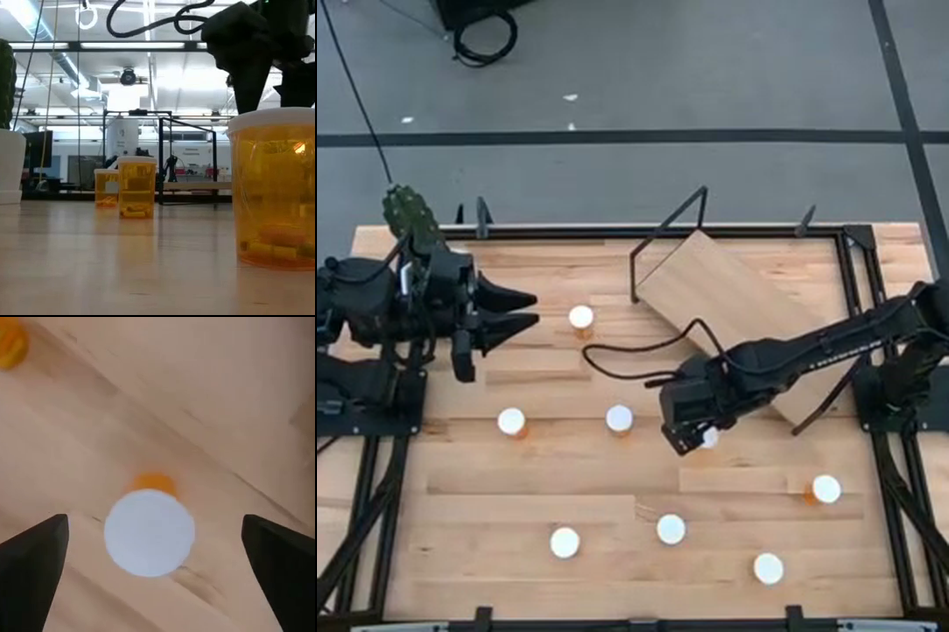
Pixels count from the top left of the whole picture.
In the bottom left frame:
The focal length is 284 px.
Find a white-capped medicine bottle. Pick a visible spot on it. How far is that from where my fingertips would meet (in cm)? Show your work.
Where the fingertips would meet: pixel (158, 524), depth ≈ 10.9 cm
White-capped medicine bottle: pixel (150, 531), depth ≈ 13.9 cm
Forward = object depth - fingertip depth = 13.9 - 10.9 = 3.0 cm
Right of the fingertips ≈ -0.1 cm
Down from the fingertips ≈ 0.9 cm
Distance = sqrt(forward^2 + right^2 + down^2) = sqrt(3.0^2 + (-0.1)^2 + 0.9^2) = 3.1 cm
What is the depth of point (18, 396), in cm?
19.9
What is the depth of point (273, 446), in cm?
18.8
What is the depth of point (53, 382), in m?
0.194
